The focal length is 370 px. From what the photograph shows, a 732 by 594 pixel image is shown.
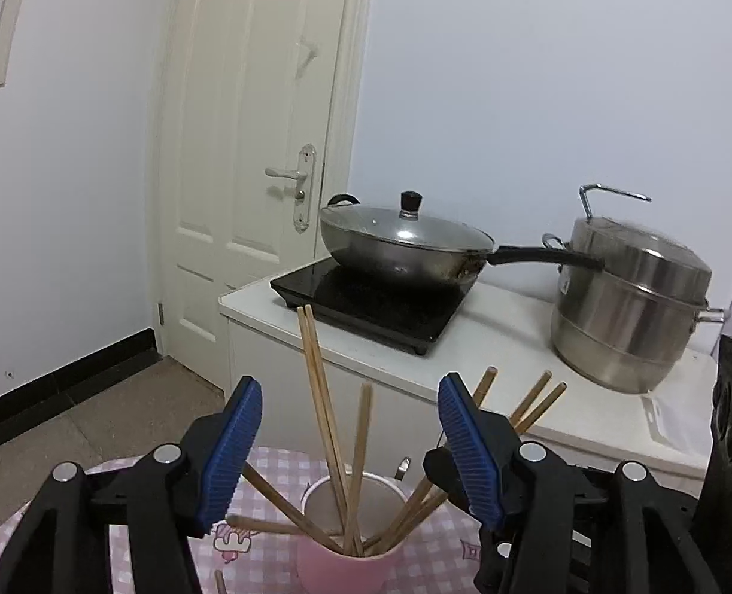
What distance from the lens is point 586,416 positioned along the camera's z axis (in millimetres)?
412

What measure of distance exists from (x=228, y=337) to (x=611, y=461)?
60.0cm

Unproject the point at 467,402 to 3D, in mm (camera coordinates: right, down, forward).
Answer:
(29, 30, 99)

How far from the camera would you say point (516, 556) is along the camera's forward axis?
4.9 centimetres

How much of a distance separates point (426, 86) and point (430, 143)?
143mm

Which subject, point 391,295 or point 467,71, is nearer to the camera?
point 391,295

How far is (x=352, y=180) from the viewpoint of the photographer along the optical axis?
933 mm

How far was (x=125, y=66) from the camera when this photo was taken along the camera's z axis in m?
1.021

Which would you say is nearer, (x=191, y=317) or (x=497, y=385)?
(x=497, y=385)

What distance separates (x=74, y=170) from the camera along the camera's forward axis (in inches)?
39.75

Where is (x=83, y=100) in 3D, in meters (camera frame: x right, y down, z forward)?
(-1.041, -0.728, 0.927)

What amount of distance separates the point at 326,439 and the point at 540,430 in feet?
0.929

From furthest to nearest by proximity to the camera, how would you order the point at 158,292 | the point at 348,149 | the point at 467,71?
the point at 158,292
the point at 348,149
the point at 467,71

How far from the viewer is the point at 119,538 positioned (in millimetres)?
232

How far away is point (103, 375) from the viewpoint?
4.378 ft

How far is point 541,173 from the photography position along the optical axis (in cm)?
72.7

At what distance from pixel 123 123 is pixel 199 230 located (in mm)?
581

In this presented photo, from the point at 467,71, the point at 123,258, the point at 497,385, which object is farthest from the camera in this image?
the point at 123,258

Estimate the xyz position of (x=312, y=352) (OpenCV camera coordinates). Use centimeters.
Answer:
(-3.8, 3.9, 25.9)

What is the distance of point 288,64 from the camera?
0.901 metres

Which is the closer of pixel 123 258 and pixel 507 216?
pixel 507 216

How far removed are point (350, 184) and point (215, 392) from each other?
1.057m

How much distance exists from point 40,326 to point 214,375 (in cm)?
79.1
